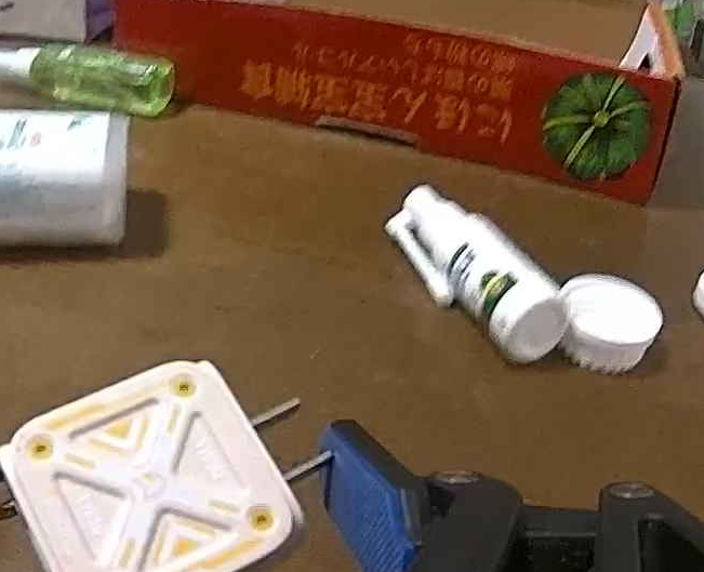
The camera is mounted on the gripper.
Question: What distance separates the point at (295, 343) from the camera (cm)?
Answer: Roughly 28.3 cm.

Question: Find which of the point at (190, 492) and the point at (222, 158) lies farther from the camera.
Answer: The point at (222, 158).

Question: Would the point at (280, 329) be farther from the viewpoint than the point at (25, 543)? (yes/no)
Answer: Yes.

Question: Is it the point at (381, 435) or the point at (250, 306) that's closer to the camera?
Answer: The point at (381, 435).

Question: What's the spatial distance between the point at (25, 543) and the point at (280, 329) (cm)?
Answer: Roughly 12.4 cm.

